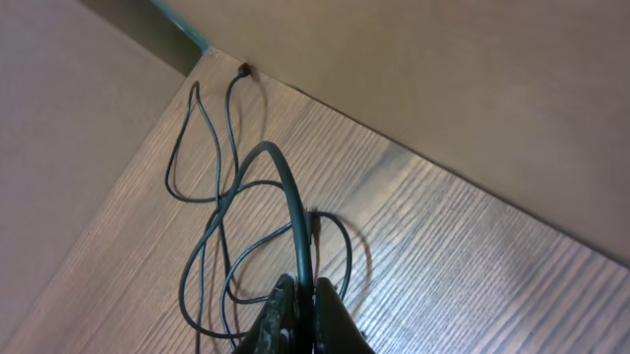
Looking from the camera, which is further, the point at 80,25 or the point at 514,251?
the point at 80,25

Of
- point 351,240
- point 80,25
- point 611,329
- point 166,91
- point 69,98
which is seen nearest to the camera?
point 611,329

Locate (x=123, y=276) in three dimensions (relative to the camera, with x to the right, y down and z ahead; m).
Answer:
(-0.277, 0.149, 0.466)

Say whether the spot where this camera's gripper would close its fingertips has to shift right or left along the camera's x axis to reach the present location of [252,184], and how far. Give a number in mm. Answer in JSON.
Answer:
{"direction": "left", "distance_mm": 75}

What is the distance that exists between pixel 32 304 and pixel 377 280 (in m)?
0.61

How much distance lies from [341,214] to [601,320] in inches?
8.53

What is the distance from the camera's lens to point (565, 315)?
0.765 ft

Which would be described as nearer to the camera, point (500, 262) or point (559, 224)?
point (559, 224)

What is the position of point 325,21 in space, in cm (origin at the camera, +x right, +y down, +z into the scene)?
(0.7, -8.7, 17.9)

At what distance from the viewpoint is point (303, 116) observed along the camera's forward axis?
399mm

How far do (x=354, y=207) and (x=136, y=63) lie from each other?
0.40m

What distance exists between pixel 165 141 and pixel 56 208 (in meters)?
0.20

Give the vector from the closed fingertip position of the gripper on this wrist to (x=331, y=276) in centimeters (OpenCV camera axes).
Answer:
(2.0, 6.8, 22.8)

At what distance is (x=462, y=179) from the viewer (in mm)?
292

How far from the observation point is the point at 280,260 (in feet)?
1.17

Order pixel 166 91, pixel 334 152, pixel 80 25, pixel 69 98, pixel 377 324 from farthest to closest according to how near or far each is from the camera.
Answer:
pixel 166 91 > pixel 69 98 > pixel 80 25 > pixel 334 152 > pixel 377 324

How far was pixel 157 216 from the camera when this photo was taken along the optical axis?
47.0 centimetres

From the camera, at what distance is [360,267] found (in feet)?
1.02

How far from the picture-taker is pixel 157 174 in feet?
1.64

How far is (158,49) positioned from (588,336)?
1.972 feet

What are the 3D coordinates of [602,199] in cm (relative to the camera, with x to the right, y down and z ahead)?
(14.4, 1.2, 15.7)

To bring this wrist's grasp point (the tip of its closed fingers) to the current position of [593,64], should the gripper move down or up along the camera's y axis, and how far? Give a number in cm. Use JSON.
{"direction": "up", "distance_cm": 6.7}

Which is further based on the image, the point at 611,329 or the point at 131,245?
the point at 131,245

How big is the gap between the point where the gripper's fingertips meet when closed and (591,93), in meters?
0.11

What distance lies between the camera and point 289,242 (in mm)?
356

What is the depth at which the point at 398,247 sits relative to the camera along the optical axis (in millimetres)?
301

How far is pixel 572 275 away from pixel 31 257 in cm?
71.4
